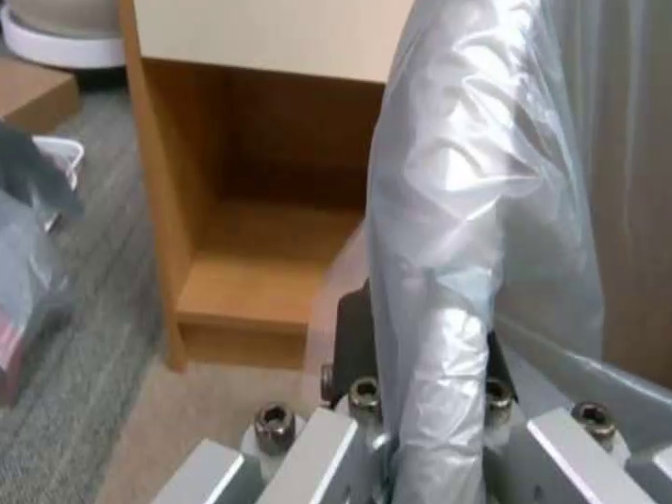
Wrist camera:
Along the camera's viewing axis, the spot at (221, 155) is 66 cm out.
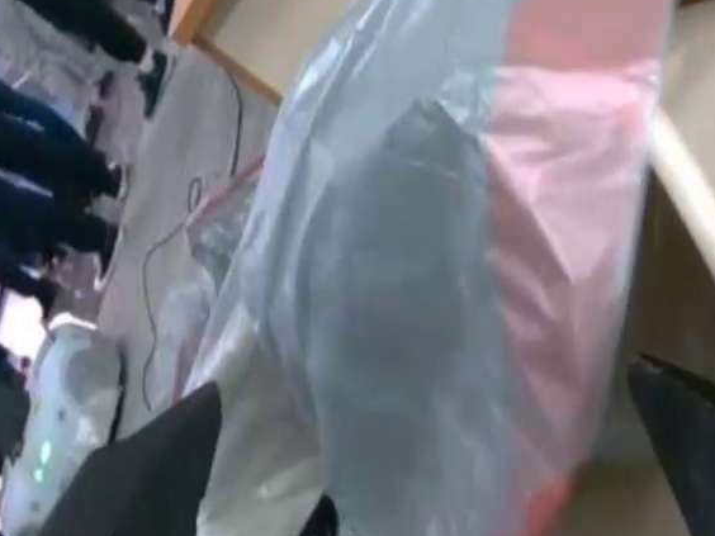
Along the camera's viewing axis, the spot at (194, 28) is 50 cm out.
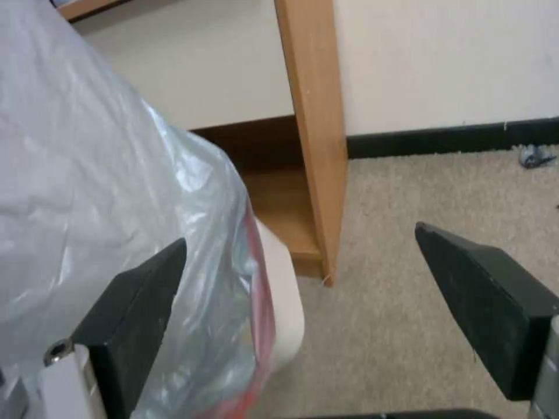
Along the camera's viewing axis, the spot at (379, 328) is 50 cm out.
